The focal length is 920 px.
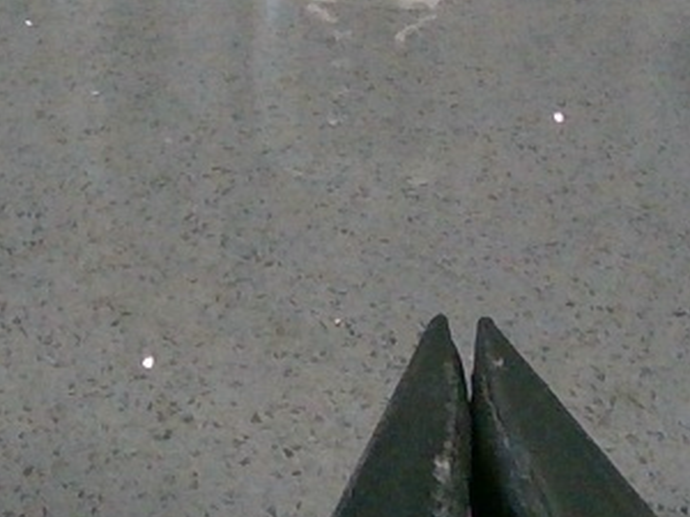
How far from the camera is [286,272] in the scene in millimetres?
299

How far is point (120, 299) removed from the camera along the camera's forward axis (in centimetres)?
28.6

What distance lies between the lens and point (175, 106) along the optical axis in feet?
1.232

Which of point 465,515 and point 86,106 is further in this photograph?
point 86,106

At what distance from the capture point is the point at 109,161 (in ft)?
1.125

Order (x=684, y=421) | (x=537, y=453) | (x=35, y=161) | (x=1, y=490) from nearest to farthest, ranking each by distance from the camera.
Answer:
1. (x=537, y=453)
2. (x=1, y=490)
3. (x=684, y=421)
4. (x=35, y=161)

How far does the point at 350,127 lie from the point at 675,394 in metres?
0.165

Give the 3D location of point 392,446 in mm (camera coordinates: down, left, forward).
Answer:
(16, -4, 80)

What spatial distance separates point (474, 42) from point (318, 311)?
197 mm

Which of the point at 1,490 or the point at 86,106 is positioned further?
the point at 86,106

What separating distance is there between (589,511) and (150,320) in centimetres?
22.1

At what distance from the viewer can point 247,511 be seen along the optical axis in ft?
0.761

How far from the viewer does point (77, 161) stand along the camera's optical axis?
13.48 inches

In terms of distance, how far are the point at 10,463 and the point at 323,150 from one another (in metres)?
0.166

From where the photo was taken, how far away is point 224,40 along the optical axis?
1.379 feet

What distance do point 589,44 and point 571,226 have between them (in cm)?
14.5

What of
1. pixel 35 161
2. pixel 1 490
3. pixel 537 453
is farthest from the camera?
pixel 35 161

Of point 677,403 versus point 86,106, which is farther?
point 86,106

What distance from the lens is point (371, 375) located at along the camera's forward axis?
0.267 m

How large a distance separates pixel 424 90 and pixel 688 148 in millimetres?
111

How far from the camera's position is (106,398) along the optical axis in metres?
0.257

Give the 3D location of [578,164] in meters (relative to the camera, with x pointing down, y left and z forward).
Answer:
(-0.037, -0.090, 0.352)

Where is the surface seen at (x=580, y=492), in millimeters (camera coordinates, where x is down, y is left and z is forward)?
(18, -19, 74)
